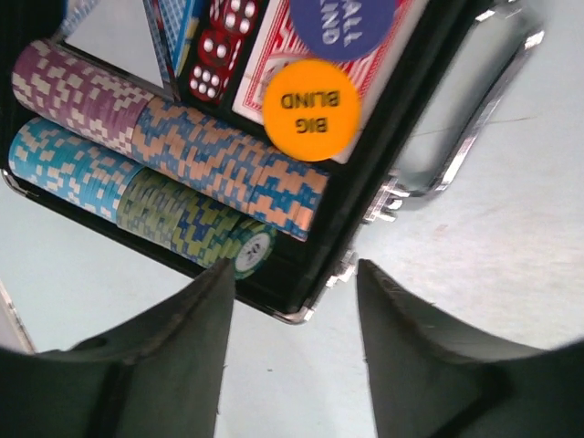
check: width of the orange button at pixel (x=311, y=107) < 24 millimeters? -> No.
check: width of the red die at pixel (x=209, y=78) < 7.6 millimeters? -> No.
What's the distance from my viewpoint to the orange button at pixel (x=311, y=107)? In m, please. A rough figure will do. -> Approx. 0.19 meters.
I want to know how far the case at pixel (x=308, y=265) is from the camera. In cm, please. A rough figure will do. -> Approx. 22 centimeters.
